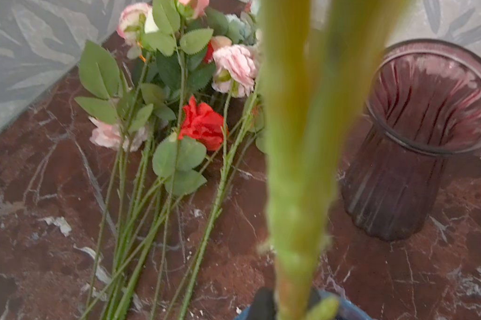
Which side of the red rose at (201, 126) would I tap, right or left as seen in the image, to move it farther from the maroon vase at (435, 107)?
right
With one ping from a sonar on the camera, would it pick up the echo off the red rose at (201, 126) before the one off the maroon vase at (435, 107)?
no
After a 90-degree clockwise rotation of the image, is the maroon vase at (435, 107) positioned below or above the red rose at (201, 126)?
below
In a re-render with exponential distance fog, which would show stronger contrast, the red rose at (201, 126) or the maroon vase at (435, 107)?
the maroon vase
